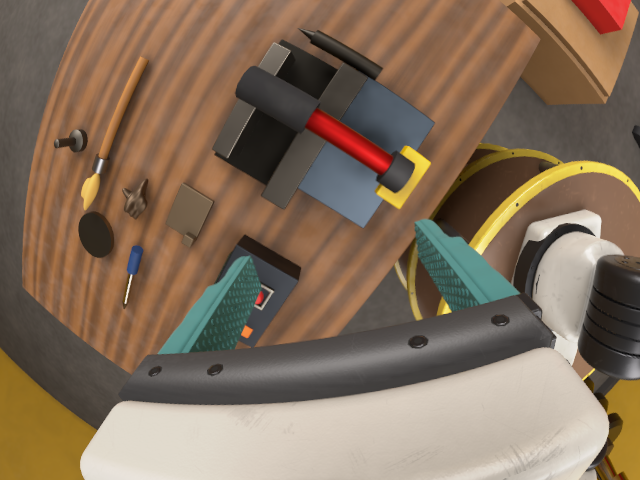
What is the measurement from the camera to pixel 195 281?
57.6cm

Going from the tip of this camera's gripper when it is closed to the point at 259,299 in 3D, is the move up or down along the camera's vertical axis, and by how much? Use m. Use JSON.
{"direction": "down", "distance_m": 0.089}

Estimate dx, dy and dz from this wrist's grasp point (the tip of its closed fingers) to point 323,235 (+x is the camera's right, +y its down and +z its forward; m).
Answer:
(-0.003, -0.018, 0.347)

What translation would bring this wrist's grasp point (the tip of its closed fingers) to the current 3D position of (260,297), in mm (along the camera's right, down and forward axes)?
(-107, 85, 309)

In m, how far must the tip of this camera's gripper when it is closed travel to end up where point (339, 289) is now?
0.392

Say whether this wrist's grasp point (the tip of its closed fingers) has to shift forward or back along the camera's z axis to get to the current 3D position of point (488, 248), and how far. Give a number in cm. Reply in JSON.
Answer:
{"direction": "forward", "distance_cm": 22.0}

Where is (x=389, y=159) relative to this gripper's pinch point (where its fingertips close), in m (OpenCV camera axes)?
(0.070, -0.102, 0.149)

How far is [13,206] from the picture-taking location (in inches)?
53.79

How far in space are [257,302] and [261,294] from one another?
16 millimetres

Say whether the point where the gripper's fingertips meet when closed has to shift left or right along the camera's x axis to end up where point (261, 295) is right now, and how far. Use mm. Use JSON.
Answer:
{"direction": "left", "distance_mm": 106}

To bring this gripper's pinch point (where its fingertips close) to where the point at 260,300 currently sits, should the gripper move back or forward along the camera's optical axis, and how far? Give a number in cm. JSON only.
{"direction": "forward", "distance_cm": 31.1}

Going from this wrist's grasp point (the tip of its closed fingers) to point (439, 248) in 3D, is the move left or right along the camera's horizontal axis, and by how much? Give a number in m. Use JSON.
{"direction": "right", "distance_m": 0.045}

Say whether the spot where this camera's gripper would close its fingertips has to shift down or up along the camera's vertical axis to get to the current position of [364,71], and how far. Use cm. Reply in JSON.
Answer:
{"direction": "up", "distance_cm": 24.9}

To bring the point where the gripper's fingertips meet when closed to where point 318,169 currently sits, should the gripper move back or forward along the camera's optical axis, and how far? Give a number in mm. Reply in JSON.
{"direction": "forward", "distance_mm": 260}

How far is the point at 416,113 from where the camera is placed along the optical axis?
1.344 ft

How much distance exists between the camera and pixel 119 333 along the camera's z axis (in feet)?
2.107

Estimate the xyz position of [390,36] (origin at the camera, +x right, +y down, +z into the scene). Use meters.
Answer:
(0.114, -0.330, 0.412)

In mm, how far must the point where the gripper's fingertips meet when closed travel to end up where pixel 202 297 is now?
82
